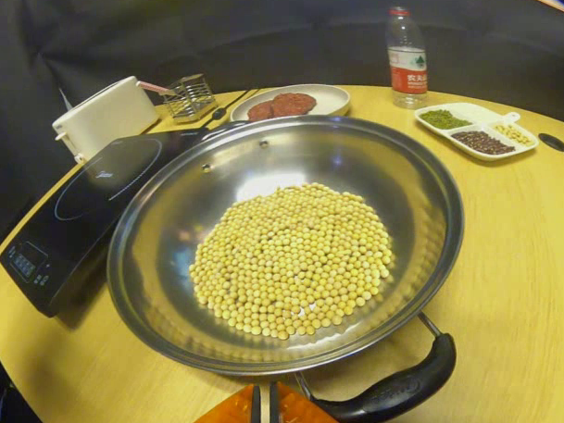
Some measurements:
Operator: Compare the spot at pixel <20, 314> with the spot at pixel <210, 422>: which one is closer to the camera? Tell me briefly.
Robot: The spot at pixel <210, 422> is in front.
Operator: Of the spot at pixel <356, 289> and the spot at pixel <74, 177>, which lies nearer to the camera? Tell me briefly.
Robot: Should be the spot at pixel <356, 289>.
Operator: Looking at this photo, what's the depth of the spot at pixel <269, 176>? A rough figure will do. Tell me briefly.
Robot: Maybe 0.31 m.
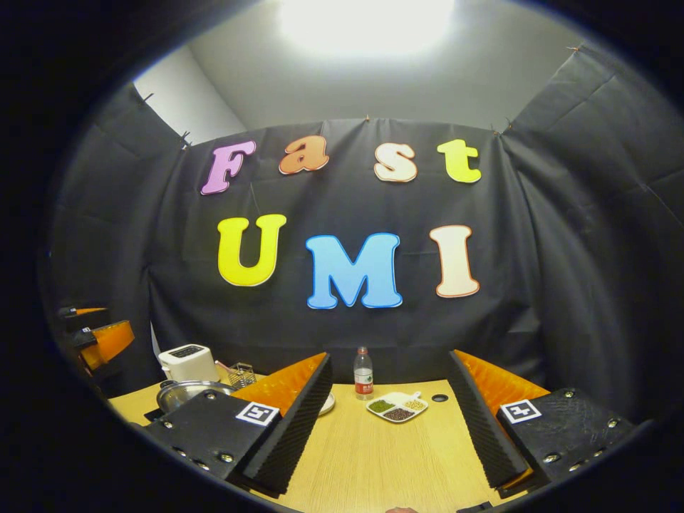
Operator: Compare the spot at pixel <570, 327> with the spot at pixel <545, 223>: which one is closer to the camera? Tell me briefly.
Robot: The spot at pixel <570, 327> is in front.
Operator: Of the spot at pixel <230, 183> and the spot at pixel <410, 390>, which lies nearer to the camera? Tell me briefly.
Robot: Should be the spot at pixel <410, 390>.
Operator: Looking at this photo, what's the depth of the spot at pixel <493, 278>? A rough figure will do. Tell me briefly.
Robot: Maybe 0.72 m.
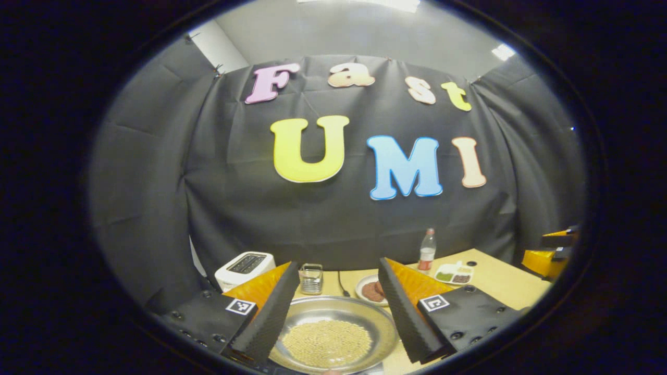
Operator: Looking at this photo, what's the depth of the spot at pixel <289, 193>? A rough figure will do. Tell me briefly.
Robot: Maybe 0.68 m.
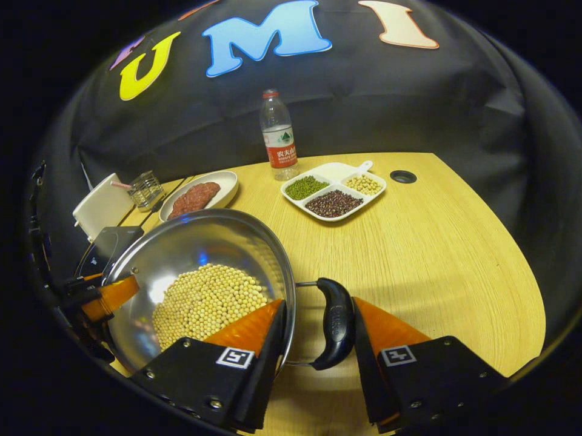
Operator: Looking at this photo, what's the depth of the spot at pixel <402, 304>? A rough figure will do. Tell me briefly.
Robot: Maybe 0.15 m.
